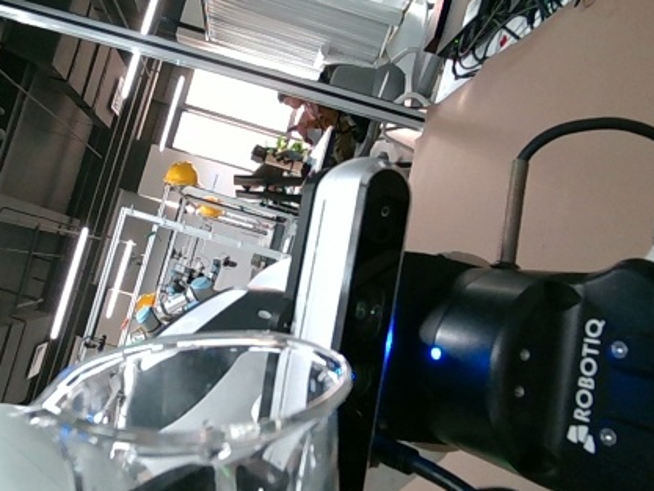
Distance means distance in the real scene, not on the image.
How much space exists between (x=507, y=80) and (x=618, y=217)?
460 millimetres

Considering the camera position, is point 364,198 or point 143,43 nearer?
point 364,198

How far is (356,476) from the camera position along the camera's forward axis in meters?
0.218

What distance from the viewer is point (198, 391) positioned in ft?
0.442

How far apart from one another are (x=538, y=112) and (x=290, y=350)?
792mm

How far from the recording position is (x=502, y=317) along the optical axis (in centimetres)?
22.4

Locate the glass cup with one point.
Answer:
[206, 465]

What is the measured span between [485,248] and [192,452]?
0.833 m

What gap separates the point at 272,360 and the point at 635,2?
0.707 metres

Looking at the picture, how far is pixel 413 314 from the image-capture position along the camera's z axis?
251mm

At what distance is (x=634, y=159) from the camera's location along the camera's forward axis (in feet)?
1.977

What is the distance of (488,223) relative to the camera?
90.0cm

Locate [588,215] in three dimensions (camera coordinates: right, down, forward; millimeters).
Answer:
(269, -31, 651)

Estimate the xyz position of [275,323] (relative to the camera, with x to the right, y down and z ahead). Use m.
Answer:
(-0.021, 0.031, 0.242)

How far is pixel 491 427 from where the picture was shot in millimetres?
221

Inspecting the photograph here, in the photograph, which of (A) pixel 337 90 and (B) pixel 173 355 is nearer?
(B) pixel 173 355

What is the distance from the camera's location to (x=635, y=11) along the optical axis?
26.57 inches

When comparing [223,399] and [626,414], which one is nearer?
[223,399]
